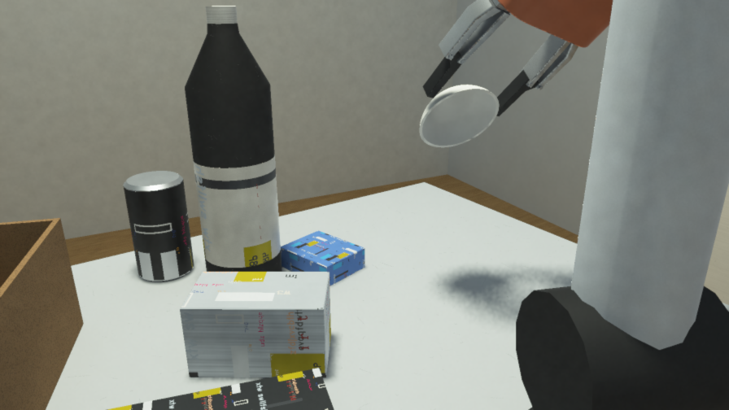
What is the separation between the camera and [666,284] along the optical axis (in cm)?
27.9

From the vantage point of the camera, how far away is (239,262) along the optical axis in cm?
59.8

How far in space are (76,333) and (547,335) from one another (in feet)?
1.498

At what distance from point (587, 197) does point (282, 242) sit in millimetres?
519

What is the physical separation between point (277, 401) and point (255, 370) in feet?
0.241

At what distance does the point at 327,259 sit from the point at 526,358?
331 mm

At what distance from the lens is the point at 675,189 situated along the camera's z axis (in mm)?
262

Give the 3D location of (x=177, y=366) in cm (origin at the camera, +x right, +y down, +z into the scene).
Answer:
(-17.3, 15.0, 50.3)

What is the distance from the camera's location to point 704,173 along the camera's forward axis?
0.849 ft

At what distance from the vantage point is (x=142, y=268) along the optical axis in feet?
2.116

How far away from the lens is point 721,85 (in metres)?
0.243

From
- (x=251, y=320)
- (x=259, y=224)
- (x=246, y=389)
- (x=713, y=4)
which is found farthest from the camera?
(x=259, y=224)

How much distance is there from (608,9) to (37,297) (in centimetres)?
53.8

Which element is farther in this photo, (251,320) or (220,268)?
(220,268)

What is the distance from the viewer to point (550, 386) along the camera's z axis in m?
0.325

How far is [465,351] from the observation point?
52.4 cm

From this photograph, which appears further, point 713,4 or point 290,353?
point 290,353

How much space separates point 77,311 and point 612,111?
527 millimetres

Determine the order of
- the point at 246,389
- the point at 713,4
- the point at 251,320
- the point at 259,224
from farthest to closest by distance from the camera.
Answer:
the point at 259,224
the point at 251,320
the point at 246,389
the point at 713,4

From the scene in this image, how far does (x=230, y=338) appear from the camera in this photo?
0.472 m

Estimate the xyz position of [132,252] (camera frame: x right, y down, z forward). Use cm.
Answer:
(-31.2, 6.4, 72.7)

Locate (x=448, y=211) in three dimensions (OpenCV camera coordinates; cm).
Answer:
(13.5, 1.0, 86.6)

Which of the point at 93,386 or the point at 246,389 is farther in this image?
the point at 93,386
